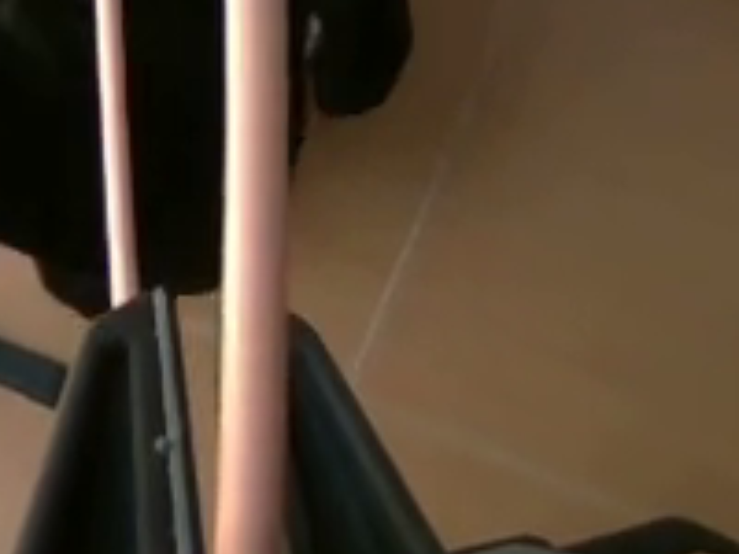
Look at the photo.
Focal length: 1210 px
Q1. Compared with the spot at pixel (633, 105), is the spot at pixel (471, 367) farther from the camera? Answer in JSON.
A1. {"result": false}

Q2. Compared with the spot at pixel (20, 371), is the spot at pixel (655, 212) farther from the camera? Answer in JSON.
A2. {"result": true}

Q3. What distance separates the spot at pixel (511, 97) from the camera in m? Answer in JSON.
A3. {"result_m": 1.43}

Q4. distance from camera to the spot at pixel (737, 411) in m? Answer in JSON.
A4. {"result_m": 1.28}

Q5. the depth at the spot at pixel (703, 430) in m? Answer in JSON.
A5. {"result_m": 1.26}

Q6. Distance from the spot at pixel (703, 430) to the spot at pixel (471, 367) in m? Answer in JSON.
A6. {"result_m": 0.23}

Q7. For the log: distance between the spot at pixel (633, 105) and the spot at pixel (511, 97) in m? Answer in JSON.
A7. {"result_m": 0.14}

